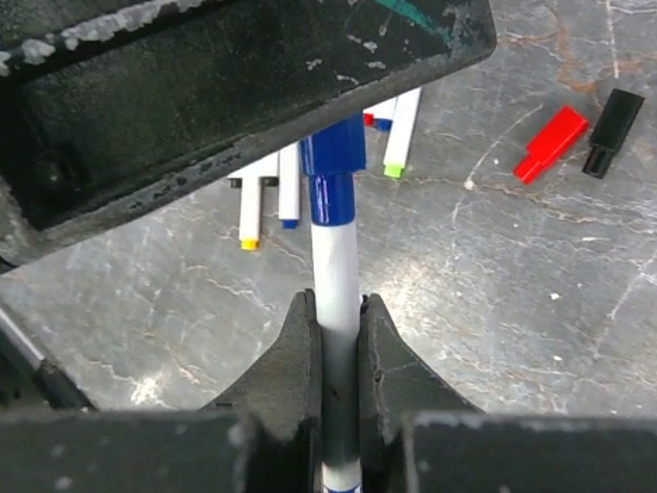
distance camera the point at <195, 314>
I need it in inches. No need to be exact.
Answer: Approx. 12 in.
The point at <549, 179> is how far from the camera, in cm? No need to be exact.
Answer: Approx. 23 cm.
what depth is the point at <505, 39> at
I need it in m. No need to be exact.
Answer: Approx. 0.23 m.
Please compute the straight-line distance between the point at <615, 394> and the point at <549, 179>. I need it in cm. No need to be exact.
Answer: Approx. 9 cm.
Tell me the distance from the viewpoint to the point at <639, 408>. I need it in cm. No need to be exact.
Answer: Approx. 21 cm.
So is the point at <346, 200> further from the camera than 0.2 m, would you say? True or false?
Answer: False.
